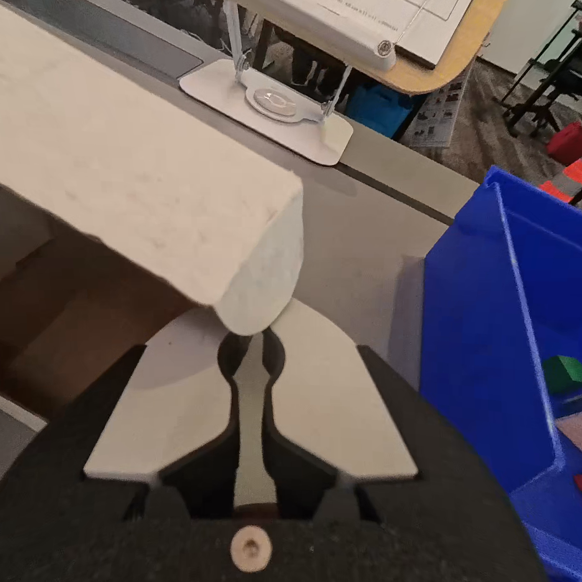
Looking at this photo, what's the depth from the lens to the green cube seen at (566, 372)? roughly 31.2cm
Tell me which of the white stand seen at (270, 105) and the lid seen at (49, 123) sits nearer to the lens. the lid
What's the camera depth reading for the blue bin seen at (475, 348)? roughly 22.4cm
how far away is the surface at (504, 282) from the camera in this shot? roughly 22.8cm
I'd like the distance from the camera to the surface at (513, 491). roughly 14.8cm
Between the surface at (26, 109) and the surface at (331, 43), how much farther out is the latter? roughly 27.2cm
